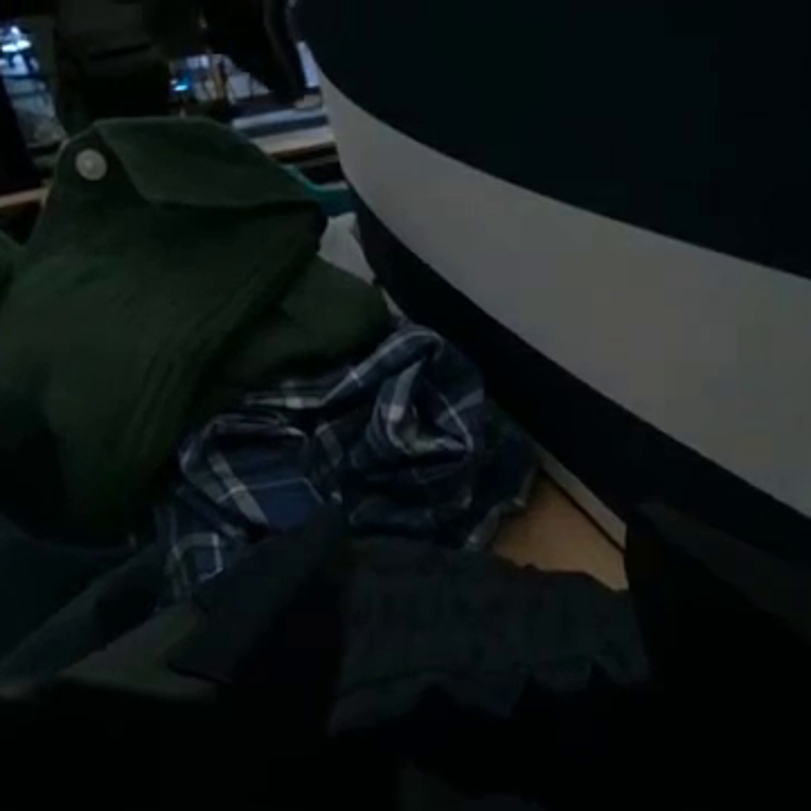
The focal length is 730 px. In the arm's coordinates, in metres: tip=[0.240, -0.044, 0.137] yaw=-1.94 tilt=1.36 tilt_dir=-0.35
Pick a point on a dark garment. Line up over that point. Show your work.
Dark garment: at (458, 643)
Spot straight below the gripper: (499, 803)
Offset right in the picture ~ -0.006 m
Offset up in the picture ~ 0.023 m
Picture right, in the arm's axes = (cos(yaw), sin(yaw)) = (cos(-1.94), sin(-1.94)) = (-0.361, -0.933)
Picture up, in the arm's axes = (-sin(yaw), cos(yaw)) = (0.933, -0.361)
Move = offset right * picture right + offset up * picture up = -0.006 * (-0.361, -0.933) + 0.023 * (0.933, -0.361) = (0.024, -0.003) m
Goal = tip + move = (0.240, -0.044) + (0.024, -0.003) = (0.264, -0.047) m
Length of the move = sqrt(0.024**2 + (-0.003)**2) = 0.024 m
Lined up already (within 0.02 m)? 0.024 >= 0.02, so no
